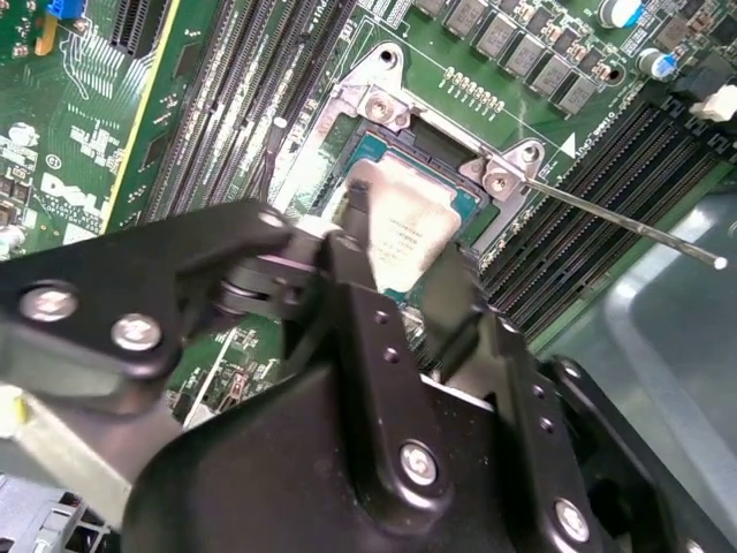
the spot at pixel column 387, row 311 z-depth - 9 cm
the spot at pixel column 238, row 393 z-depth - 22 cm
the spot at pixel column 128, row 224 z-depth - 15 cm
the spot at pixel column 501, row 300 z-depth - 18 cm
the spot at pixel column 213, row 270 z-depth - 9 cm
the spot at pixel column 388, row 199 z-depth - 15 cm
